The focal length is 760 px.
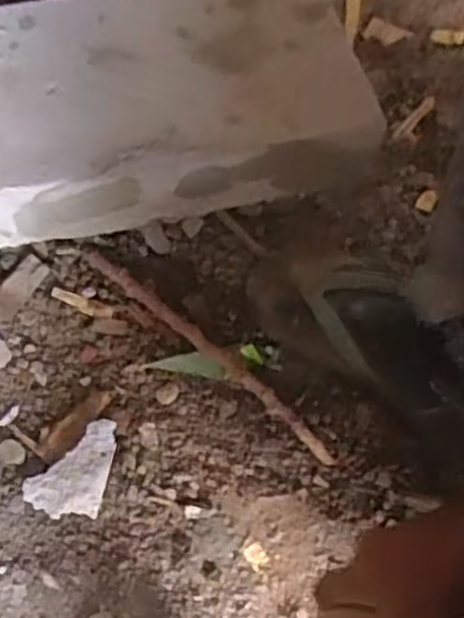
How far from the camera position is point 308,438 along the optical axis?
66.4cm

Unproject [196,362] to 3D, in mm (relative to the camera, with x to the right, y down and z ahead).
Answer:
(-33, 48, 681)

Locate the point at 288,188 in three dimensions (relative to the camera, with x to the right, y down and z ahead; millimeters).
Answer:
(44, -99, 673)

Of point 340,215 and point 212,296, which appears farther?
point 340,215

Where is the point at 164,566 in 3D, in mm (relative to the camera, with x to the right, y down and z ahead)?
(-55, 208, 598)

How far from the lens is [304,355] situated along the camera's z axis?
70.0 cm

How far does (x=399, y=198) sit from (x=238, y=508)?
35.4 cm

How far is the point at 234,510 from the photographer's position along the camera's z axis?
627mm

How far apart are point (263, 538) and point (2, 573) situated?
214 mm

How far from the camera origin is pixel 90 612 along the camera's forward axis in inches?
22.63

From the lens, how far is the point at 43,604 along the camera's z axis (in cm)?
57.0

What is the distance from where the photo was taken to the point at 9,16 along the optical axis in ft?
2.081

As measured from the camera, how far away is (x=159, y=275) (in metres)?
0.736

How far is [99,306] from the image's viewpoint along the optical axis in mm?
692

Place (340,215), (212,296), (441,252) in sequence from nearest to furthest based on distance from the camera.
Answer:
(441,252), (212,296), (340,215)

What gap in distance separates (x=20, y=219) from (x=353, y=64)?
29.9 centimetres

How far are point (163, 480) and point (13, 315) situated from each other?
0.200 metres

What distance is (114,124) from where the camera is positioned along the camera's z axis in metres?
0.599

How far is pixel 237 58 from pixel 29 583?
1.503ft

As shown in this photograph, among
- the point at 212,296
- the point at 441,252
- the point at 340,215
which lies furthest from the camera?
the point at 340,215

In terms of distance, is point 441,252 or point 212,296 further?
point 212,296

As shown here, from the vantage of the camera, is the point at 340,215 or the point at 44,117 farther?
the point at 340,215

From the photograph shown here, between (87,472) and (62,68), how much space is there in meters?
0.326
